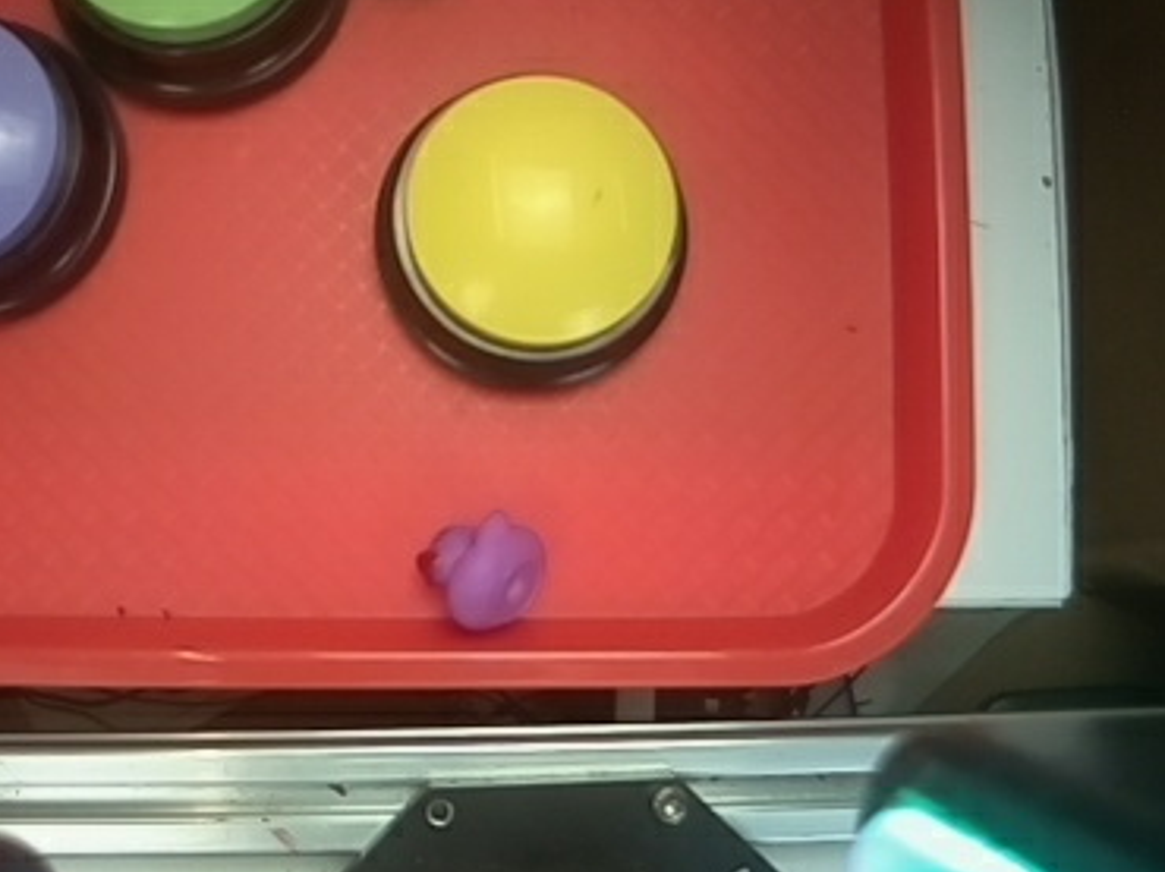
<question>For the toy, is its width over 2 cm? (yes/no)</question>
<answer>yes</answer>
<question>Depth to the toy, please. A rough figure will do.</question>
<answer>27 cm</answer>
